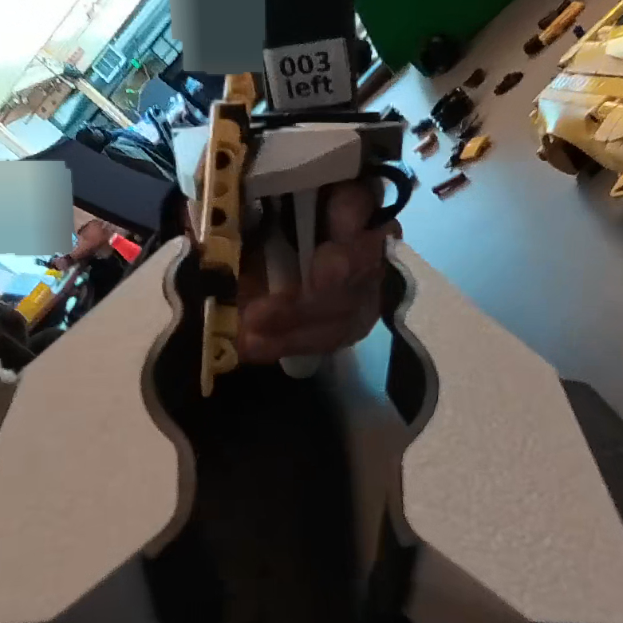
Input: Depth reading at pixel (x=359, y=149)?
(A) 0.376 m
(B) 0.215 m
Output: (B) 0.215 m
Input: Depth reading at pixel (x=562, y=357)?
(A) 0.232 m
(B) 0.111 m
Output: (A) 0.232 m
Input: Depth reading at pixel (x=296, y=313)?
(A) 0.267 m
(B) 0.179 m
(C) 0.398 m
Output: (A) 0.267 m
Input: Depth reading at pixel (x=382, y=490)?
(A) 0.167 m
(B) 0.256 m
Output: (B) 0.256 m
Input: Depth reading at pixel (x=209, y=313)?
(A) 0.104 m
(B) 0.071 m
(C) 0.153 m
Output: (C) 0.153 m
